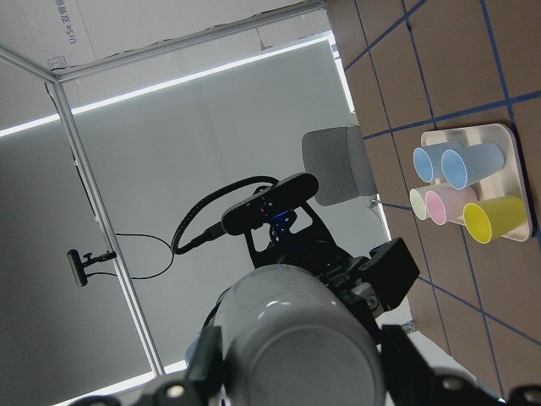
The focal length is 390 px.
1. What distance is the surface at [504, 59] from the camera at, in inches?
25.0
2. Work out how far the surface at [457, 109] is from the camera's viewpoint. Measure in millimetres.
797
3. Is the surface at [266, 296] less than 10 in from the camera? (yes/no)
Yes.
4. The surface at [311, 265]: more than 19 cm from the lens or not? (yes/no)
Yes.
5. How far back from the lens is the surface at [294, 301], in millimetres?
153
